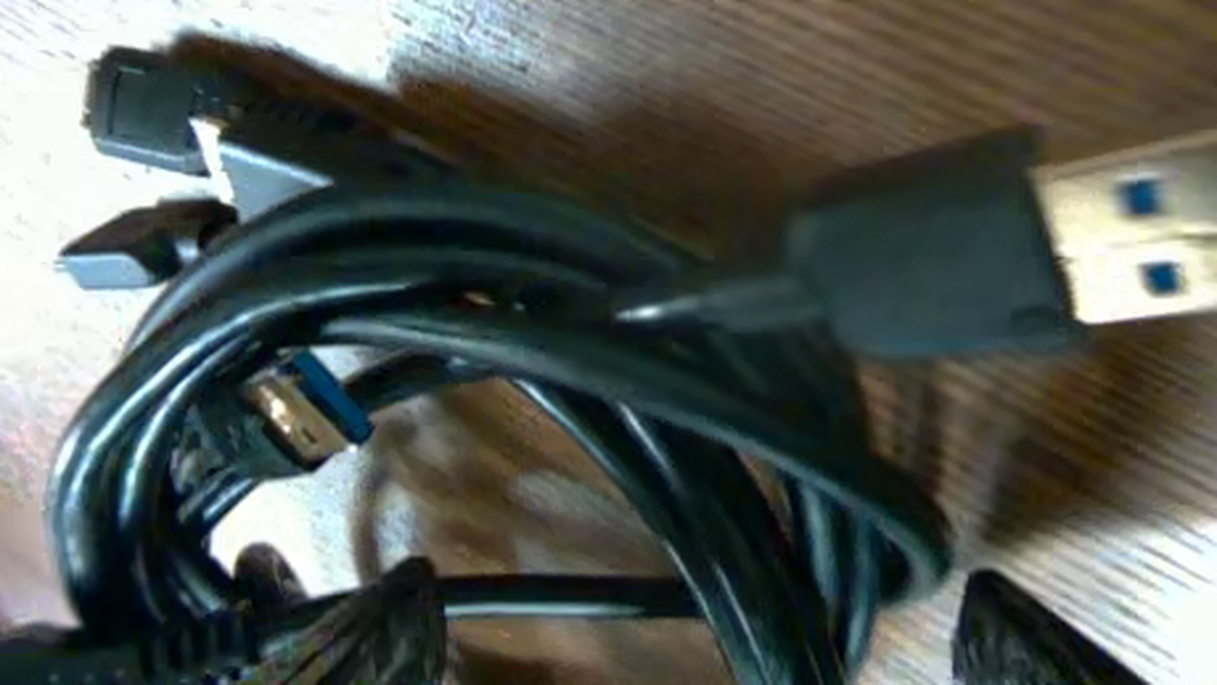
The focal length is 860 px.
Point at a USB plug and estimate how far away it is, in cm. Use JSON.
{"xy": [1138, 244], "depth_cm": 5.4}
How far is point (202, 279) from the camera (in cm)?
9.3
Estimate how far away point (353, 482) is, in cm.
15.2
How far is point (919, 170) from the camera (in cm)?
6.1
